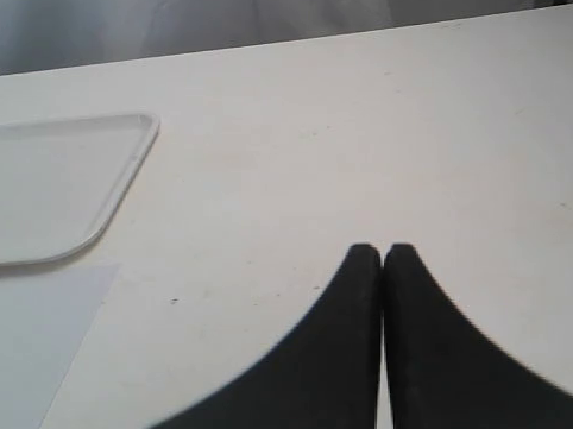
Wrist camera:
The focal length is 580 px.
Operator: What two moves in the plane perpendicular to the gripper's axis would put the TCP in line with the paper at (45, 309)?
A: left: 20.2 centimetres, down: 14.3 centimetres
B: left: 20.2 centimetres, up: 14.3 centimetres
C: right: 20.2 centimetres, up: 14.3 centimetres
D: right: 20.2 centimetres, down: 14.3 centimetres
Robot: A
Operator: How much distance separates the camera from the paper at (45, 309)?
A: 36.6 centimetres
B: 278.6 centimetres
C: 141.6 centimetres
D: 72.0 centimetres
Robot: A
